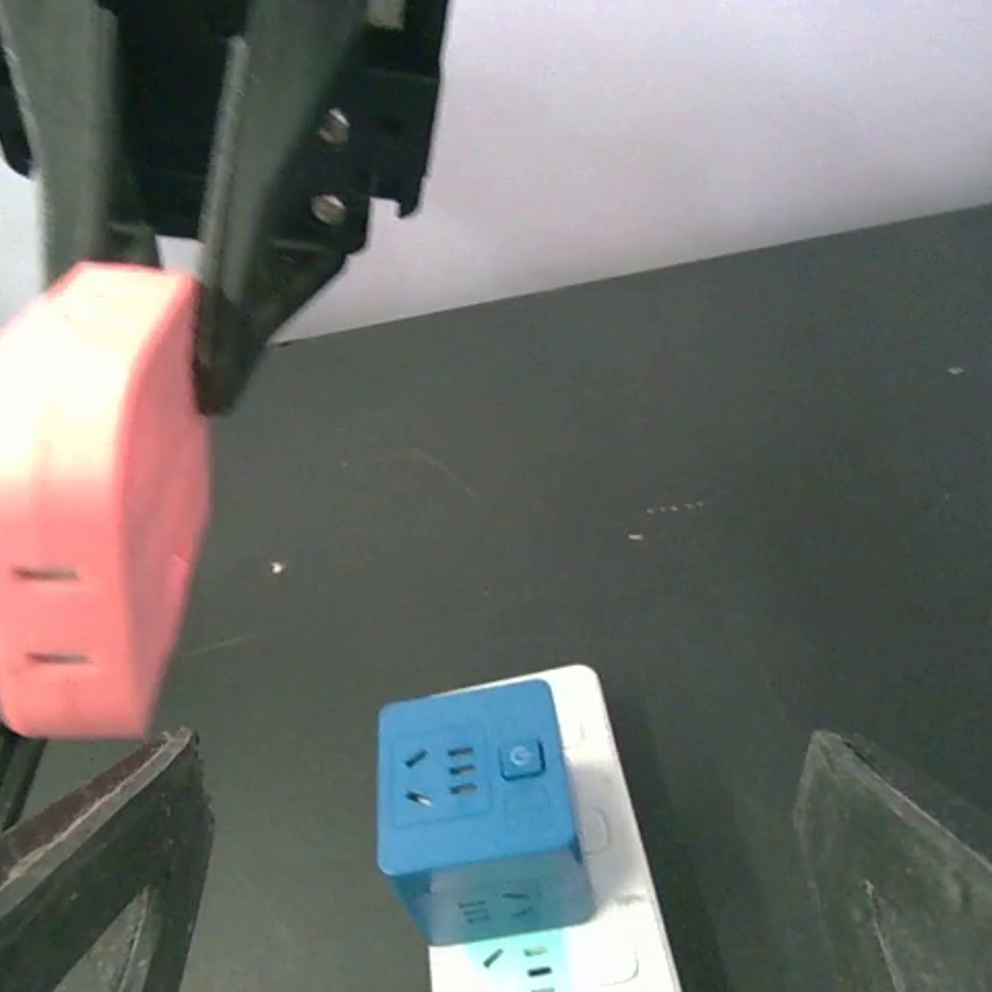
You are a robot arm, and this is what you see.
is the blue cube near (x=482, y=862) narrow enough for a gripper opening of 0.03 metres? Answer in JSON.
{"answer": false}
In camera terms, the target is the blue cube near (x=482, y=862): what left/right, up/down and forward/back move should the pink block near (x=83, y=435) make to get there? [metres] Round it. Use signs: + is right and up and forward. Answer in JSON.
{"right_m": 0.04, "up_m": -0.11, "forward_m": 0.14}
